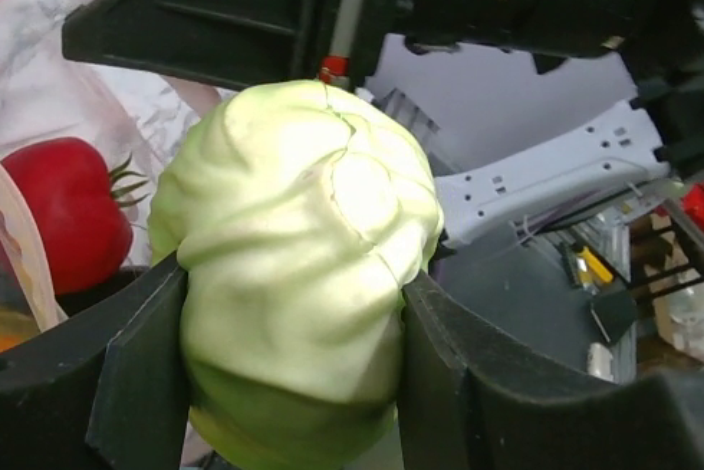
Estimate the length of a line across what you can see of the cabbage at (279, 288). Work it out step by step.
Real size: about 9.6 cm
Edges: (234, 465), (331, 85)
Apparent size = sqrt((331 - 234)^2 + (465 - 85)^2) = 392 px
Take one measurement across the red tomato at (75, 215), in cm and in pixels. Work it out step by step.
Real size: about 7.7 cm
Edges: (45, 141), (103, 282)
Apparent size = sqrt((103 - 45)^2 + (282 - 141)^2) = 152 px
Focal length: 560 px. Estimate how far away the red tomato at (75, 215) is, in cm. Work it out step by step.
Depth = focal length * real size / apparent size = 560 * 7.7 / 152 = 28.4 cm
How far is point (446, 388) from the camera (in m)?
0.085
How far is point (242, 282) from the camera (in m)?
0.116
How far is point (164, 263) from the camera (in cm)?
13.0
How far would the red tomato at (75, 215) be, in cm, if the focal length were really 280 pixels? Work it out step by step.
Depth = focal length * real size / apparent size = 280 * 7.7 / 152 = 14.2 cm
